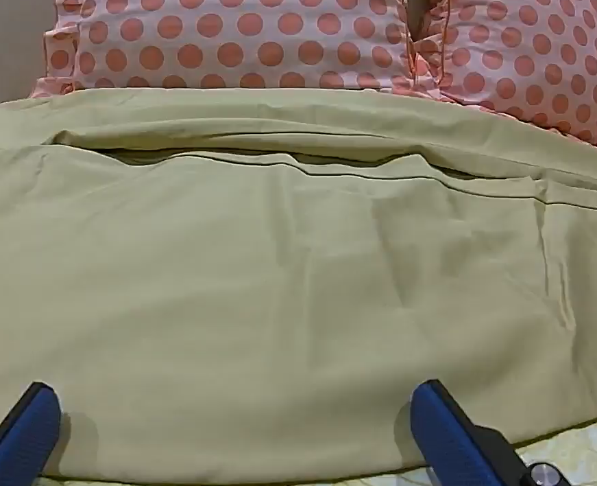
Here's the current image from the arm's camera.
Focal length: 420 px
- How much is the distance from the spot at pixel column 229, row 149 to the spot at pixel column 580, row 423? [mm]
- 251mm
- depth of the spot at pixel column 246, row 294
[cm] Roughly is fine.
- 16cm
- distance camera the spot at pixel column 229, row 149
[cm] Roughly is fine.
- 27cm
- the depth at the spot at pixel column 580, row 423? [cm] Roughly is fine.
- 12cm
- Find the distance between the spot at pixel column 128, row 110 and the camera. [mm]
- 333mm
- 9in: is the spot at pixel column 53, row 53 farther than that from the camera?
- yes
